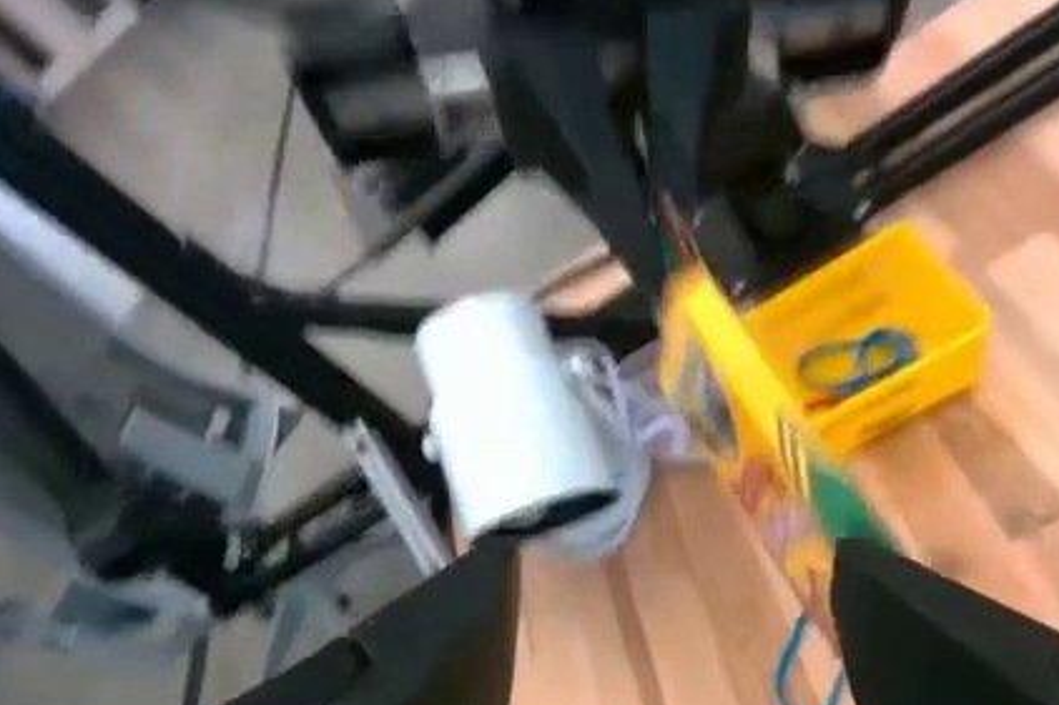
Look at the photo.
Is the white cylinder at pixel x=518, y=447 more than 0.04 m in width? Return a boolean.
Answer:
true
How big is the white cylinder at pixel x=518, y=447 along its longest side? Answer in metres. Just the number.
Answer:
0.166
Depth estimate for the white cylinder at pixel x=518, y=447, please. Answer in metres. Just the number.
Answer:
0.506
